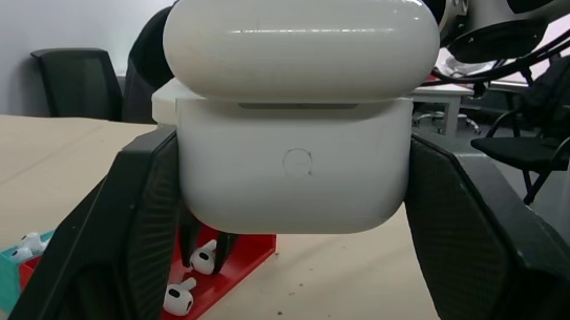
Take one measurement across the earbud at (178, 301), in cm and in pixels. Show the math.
Actual span ≈ 1.8 cm
Edge pixels: (176, 315), (181, 282)
Span in pixels = √((181 - 176)² + (315 - 282)²) = 33 px
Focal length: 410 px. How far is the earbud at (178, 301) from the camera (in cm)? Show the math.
Depth = focal length · actual span / span in pixels = 410 · 1.8 / 33 = 22.4 cm
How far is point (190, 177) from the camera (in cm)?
8.8
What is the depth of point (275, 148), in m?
0.085
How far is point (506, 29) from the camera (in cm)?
31.0
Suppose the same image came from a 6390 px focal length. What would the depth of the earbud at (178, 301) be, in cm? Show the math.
Depth = focal length · actual span / span in pixels = 6390 · 1.8 / 33 = 348.5 cm
